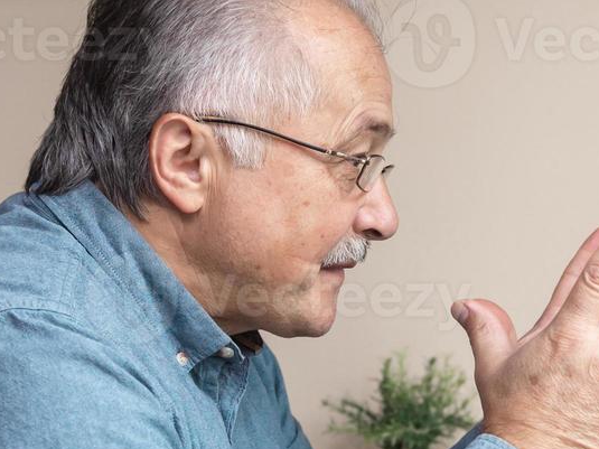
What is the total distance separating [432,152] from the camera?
74.2 inches

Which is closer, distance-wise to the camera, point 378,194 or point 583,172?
point 378,194

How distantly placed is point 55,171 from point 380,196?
0.27 metres

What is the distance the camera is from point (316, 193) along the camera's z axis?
3.95ft

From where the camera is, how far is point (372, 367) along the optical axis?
190 centimetres

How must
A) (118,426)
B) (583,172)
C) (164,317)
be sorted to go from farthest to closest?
(583,172) → (164,317) → (118,426)

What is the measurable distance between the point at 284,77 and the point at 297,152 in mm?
61

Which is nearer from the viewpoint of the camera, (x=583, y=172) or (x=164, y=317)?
(x=164, y=317)

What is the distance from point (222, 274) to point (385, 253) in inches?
28.2

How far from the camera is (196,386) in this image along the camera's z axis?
117 centimetres

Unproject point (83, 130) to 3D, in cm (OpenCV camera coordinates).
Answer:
(-18, -8, 122)

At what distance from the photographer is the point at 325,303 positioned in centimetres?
126

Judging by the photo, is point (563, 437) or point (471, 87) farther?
point (471, 87)

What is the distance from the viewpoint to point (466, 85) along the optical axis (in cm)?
187

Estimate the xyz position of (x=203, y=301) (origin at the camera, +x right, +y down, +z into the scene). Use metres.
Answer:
(-0.08, 0.07, 1.23)

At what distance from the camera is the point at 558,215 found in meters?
1.81

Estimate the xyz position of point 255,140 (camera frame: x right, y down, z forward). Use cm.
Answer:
(-3, -7, 118)

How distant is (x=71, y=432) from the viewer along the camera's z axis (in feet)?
3.00

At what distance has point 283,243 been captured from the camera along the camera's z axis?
120 centimetres

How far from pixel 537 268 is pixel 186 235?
0.74m

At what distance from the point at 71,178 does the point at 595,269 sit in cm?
45

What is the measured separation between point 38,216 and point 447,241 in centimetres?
82

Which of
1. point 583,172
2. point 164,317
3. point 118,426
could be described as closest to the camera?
point 118,426
